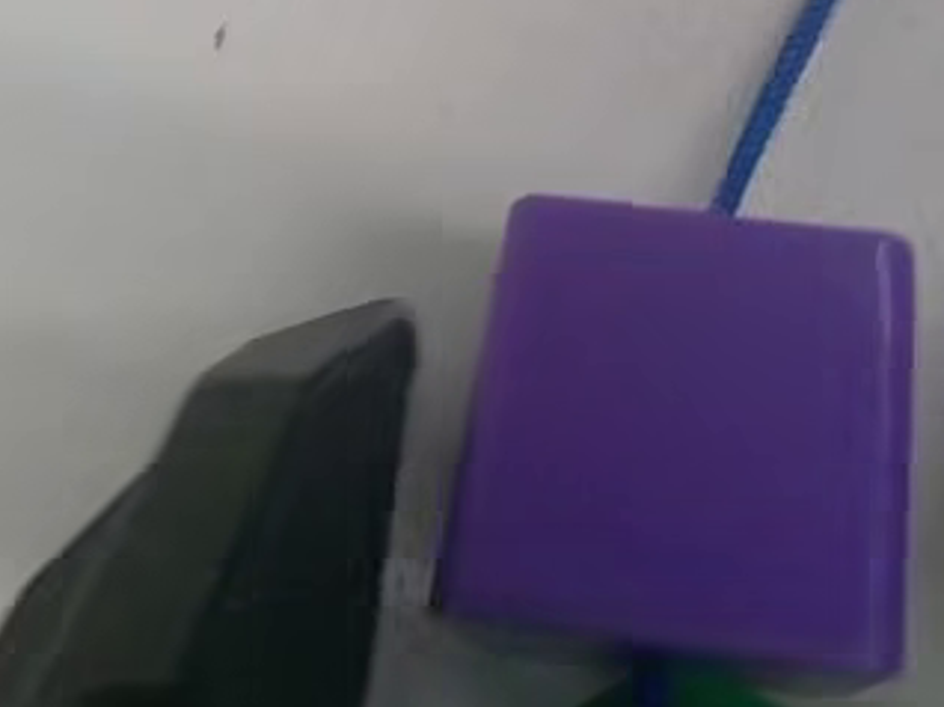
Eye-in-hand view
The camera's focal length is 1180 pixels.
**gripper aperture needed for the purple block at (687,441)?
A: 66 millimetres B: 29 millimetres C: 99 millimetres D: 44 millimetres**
B: 29 millimetres

